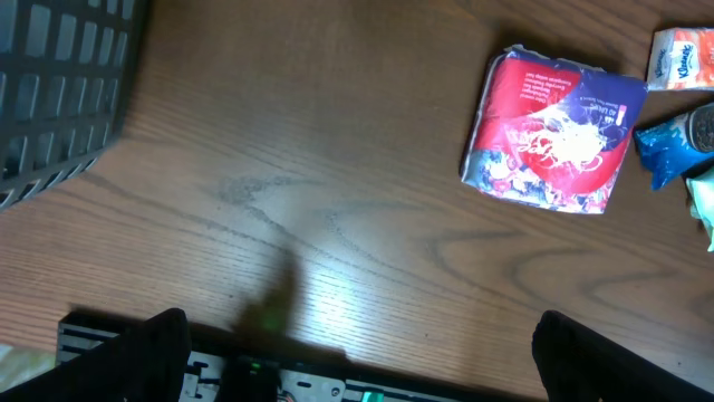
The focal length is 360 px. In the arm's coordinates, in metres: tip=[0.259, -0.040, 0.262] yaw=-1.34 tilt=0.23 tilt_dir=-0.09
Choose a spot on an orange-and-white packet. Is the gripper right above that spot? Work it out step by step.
Orange-and-white packet: at (681, 70)
Spot straight below the gripper: (337, 170)
Offset right in the picture ≈ 0.307 m
Offset up in the picture ≈ 0.098 m
Picture right, in the arm's axes = (cos(yaw), sin(yaw)) = (cos(-1.34), sin(-1.34)) = (0.229, -0.973)
Picture up, in the arm's axes = (-sin(yaw), cos(yaw)) = (0.973, 0.229)
Move = offset right × picture right + offset up × picture up = 0.307 × (0.229, -0.973) + 0.098 × (0.973, 0.229) = (0.166, -0.276) m
Target = tip + move = (0.259, -0.040) + (0.166, -0.276) = (0.425, -0.316) m
Length of the move = √(0.166² + (-0.276)²) = 0.322 m
Lined up (within 0.02 m)? 0.322 ≥ 0.02, so no
